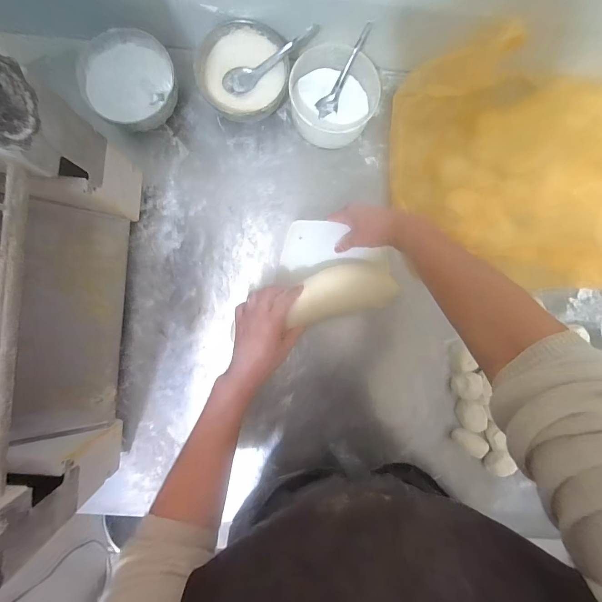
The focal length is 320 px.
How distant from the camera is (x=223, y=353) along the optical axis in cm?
52.5

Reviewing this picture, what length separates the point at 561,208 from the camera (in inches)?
20.90

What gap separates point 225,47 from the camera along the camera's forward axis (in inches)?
19.00

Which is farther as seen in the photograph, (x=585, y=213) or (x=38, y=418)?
(x=585, y=213)

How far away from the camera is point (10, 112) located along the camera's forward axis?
0.217 m

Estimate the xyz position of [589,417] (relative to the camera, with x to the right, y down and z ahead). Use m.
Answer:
(0.195, 0.078, 0.214)

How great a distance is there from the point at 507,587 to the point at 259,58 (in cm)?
65.2

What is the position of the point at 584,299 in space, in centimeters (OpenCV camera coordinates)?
(50.0, -0.2, 56.0)

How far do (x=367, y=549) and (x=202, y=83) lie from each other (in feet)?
1.978

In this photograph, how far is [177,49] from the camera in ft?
1.620

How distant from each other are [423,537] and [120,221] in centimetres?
52.1

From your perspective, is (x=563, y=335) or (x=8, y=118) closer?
(x=8, y=118)

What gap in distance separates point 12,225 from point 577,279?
788mm

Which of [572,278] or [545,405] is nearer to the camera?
[545,405]

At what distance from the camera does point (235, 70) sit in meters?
0.491

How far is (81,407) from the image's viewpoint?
43.3 cm

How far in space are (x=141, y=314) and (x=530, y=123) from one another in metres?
0.708

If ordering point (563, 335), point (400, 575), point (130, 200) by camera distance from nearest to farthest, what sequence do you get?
1. point (400, 575)
2. point (563, 335)
3. point (130, 200)

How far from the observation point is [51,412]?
0.402 m

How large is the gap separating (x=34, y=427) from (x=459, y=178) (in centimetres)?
70.9

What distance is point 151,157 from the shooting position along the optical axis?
0.535 meters

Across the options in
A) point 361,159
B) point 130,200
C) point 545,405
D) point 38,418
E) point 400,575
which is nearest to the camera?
point 400,575

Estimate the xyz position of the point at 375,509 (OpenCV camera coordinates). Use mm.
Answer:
(62, 174, 265)
